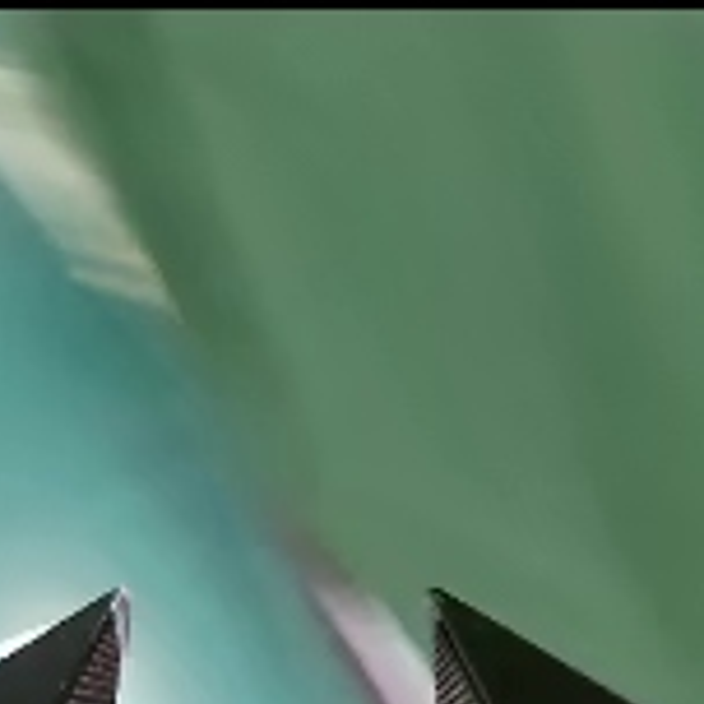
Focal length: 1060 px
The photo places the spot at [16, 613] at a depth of 45.6 cm.
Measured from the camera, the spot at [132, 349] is 47.3 cm away.
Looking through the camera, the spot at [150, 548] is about 45.5 cm away.
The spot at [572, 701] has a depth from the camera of 12.2 cm.
